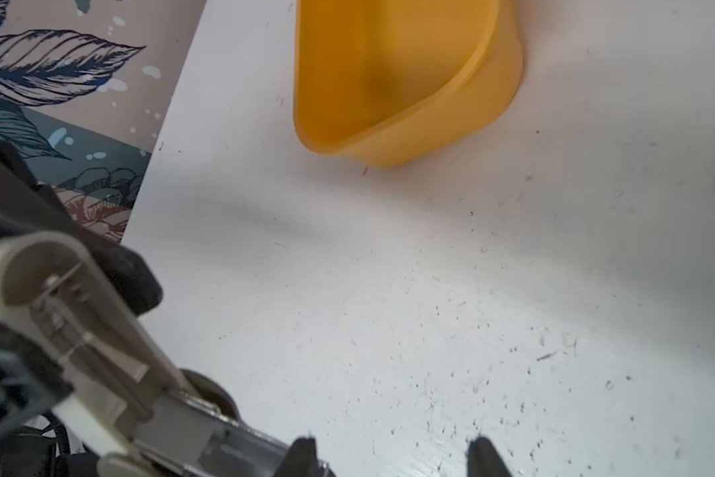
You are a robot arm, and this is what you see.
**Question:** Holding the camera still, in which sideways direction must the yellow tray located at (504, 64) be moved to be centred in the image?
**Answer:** Left

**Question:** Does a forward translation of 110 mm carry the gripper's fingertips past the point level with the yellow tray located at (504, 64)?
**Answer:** No

